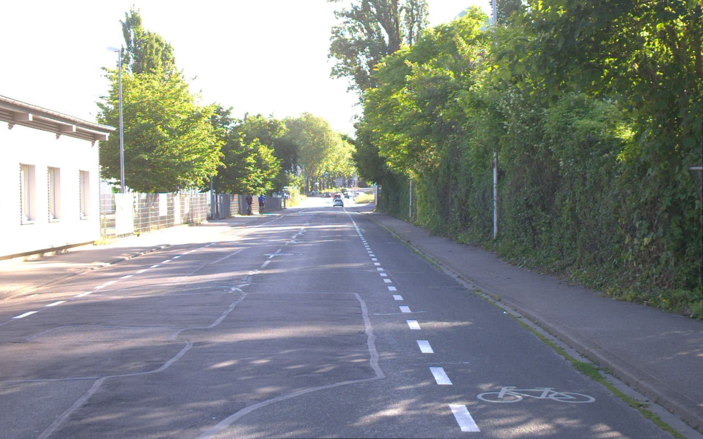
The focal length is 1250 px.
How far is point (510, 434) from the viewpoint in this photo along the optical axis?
838 cm

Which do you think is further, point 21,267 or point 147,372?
point 21,267

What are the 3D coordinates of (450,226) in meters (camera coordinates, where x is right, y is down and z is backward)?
(3.84, 0.44, -47.51)

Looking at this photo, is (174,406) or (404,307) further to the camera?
(404,307)

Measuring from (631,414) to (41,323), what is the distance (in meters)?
8.84

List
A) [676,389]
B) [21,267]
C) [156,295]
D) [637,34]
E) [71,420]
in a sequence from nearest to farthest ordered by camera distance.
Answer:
[71,420], [676,389], [637,34], [156,295], [21,267]

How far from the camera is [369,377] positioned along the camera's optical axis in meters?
10.9

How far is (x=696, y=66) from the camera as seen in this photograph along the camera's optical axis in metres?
16.7

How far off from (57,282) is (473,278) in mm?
8229

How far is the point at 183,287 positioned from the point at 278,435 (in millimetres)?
13745

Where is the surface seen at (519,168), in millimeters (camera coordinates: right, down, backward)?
(3912, -1064, -28761)

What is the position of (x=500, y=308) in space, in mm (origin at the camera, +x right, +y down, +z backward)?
(2138, 1311, -17734)

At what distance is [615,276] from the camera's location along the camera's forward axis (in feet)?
64.0

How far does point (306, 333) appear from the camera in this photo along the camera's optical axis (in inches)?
546

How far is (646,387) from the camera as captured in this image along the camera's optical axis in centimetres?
1012

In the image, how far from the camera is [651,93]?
16.3m

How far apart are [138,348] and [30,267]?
55.7ft

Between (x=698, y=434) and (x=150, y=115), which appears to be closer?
(x=698, y=434)

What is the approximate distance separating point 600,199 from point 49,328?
10.1m

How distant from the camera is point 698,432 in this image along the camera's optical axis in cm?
851

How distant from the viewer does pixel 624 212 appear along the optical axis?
1894 centimetres

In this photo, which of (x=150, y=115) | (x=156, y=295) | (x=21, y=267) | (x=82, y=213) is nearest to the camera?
(x=156, y=295)

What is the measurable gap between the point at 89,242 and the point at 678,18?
24.5 metres
